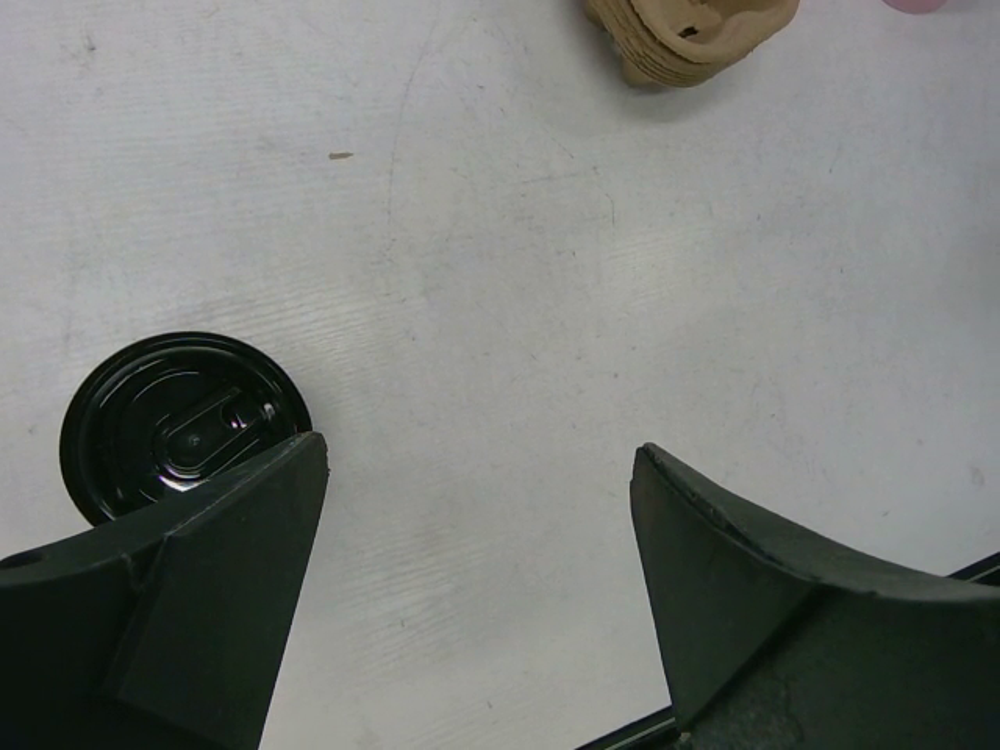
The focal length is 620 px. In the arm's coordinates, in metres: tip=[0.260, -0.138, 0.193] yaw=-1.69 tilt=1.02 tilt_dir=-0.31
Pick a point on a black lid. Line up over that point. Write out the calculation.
Black lid: at (178, 407)
Where the gripper would land: (392, 447)
Error right in the picture ≈ -0.094 m
Error up in the picture ≈ 0.016 m
Picture right, in the arm's axes = (cos(yaw), sin(yaw)) = (cos(-1.69), sin(-1.69)) = (-0.119, -0.993)
Picture up, in the arm's axes = (-sin(yaw), cos(yaw)) = (0.993, -0.119)
Move = error right × picture right + error up × picture up = -0.094 × (-0.119, -0.993) + 0.016 × (0.993, -0.119) = (0.027, 0.091) m
Target = tip + move = (0.260, -0.138) + (0.027, 0.091) = (0.287, -0.047) m
Length of the move = √(0.027² + 0.091²) = 0.095 m
Lined up before moving (within 0.02 m)? 0.095 ≥ 0.02, so no
